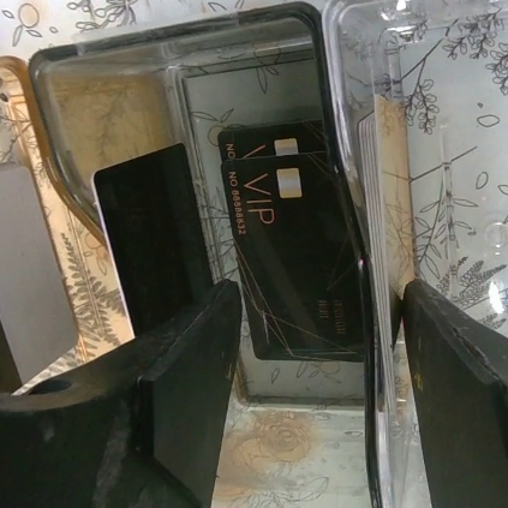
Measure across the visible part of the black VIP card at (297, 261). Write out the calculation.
Actual size ≈ 8.2 cm
Endpoints: (279, 156), (314, 358)
Apparent size = sqrt((314 - 279)^2 + (358 - 156)^2) = 205 px
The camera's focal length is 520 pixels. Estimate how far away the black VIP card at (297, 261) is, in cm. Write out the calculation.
Depth = focal length * actual size / apparent size = 520 * 8.2 / 205 = 20.8 cm
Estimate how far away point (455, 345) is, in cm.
9.3
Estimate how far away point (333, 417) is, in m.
0.227
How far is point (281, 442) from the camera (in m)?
0.238
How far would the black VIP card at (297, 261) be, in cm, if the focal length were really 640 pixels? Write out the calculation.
Depth = focal length * actual size / apparent size = 640 * 8.2 / 205 = 25.6 cm
